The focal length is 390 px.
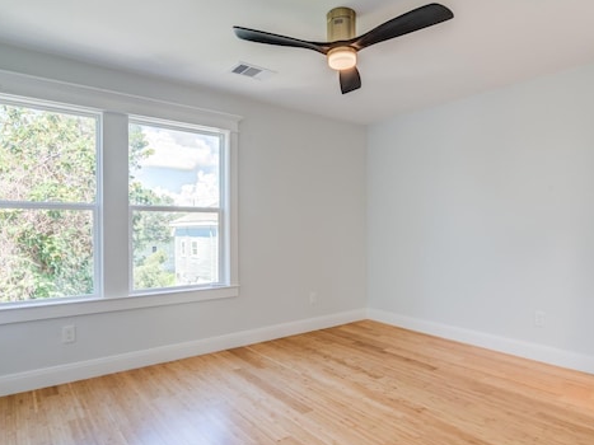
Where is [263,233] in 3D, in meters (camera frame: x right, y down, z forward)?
(-0.35, 0.12, 4.20)

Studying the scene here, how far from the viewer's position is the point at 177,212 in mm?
3717

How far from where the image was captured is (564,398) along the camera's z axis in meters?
2.65

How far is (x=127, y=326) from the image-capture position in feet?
11.1

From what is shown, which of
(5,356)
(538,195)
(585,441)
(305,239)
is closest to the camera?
(585,441)

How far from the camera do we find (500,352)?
3.62m

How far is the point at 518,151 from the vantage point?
3583mm

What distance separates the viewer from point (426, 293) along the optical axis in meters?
4.35

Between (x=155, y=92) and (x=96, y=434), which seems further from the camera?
(x=155, y=92)

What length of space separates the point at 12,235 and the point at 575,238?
4.46 metres

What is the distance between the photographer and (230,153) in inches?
156

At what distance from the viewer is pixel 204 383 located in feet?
9.98

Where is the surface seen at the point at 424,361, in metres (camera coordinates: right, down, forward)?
(1.14, 1.24, 3.43)

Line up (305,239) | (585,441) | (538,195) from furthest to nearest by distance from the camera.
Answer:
1. (305,239)
2. (538,195)
3. (585,441)

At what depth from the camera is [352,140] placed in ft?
16.3

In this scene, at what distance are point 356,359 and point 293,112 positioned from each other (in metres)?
2.70

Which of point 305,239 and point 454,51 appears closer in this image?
point 454,51

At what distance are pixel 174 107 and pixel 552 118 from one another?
337 centimetres

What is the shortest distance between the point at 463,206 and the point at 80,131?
3634mm

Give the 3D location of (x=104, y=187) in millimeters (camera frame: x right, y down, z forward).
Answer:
(-1584, -289, 3297)

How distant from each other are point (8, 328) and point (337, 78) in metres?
3.21

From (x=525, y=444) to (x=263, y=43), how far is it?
9.33ft

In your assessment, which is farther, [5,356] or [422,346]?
[422,346]
